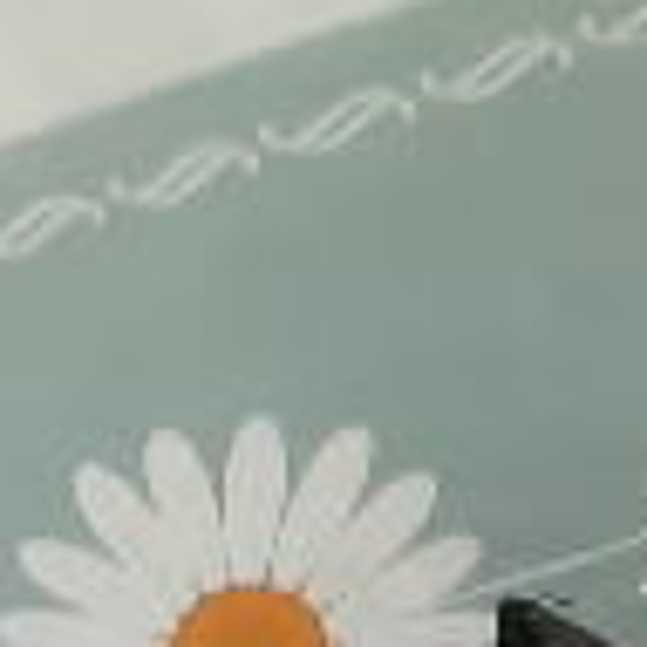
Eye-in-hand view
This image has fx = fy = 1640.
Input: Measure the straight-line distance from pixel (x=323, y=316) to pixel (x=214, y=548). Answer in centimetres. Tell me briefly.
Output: roughly 6.1 centimeters
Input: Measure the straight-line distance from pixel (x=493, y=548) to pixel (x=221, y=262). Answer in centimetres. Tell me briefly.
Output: roughly 9.4 centimeters
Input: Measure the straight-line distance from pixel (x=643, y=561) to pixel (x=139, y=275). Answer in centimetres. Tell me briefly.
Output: roughly 13.7 centimeters
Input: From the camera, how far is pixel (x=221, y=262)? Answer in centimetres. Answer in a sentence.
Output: Its depth is about 35.6 centimeters.
